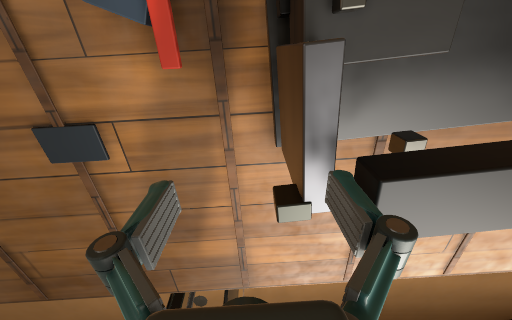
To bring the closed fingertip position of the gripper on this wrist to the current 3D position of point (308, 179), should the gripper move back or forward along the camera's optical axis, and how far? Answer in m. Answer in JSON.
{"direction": "forward", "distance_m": 0.026}

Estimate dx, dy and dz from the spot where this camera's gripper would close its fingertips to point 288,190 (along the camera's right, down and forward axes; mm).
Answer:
(32, 8, 51)

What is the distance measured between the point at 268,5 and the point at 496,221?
0.836ft

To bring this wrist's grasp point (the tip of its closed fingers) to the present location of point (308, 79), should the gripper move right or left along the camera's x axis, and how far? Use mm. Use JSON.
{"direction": "right", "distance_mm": 34}

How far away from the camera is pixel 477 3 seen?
219 mm

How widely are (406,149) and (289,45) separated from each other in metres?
0.153

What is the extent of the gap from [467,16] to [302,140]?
25.3cm

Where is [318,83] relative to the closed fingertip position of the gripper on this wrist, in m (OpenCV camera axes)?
(0.041, -0.067, -0.007)

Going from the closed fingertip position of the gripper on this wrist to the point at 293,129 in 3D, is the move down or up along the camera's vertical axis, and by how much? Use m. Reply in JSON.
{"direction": "up", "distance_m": 0.046}

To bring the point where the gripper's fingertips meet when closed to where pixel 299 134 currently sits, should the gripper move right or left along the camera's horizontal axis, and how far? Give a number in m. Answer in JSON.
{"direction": "right", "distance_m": 0.035}

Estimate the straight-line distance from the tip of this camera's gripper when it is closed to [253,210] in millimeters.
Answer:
241

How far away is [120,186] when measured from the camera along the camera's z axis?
334mm

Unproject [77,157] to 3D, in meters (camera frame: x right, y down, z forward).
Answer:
(-0.259, -0.004, 0.301)

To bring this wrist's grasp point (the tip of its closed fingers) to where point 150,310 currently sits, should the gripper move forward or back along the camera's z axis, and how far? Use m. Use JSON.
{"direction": "back", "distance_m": 0.068}

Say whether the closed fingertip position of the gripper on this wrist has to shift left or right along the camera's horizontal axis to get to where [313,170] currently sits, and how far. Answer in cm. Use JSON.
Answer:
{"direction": "right", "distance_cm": 4.6}

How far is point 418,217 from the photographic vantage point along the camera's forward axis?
0.412 ft

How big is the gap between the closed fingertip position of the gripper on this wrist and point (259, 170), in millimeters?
193

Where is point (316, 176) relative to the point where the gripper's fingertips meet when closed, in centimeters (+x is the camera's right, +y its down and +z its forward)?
(4.9, -0.7, 2.5)

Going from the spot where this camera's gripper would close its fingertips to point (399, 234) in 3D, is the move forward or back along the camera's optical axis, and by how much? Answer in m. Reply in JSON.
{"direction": "back", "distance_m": 0.052}

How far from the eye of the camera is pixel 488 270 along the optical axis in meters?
0.471
